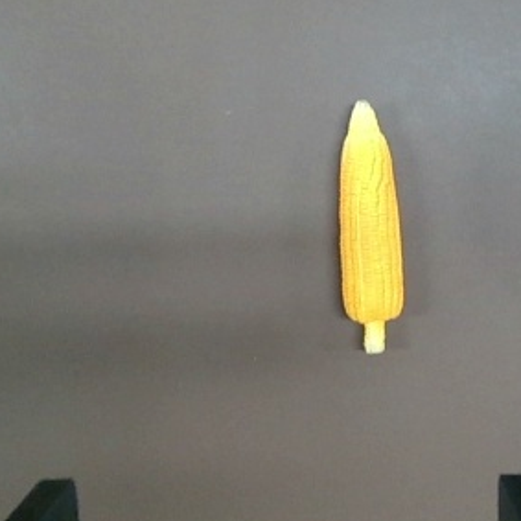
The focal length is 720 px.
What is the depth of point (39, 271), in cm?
62.3
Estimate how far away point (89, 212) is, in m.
0.615
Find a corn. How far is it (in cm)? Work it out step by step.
Location: (372, 243)
Opposite edges: (365, 101), (374, 352)
Size in pixels = sqrt((374 - 365)**2 + (352 - 101)**2) = 251 px
Actual size ~ 20.9 cm
Depth = focal length * actual size / size in pixels = 720 * 20.9 / 251 = 60.0 cm
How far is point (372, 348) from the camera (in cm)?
60.3
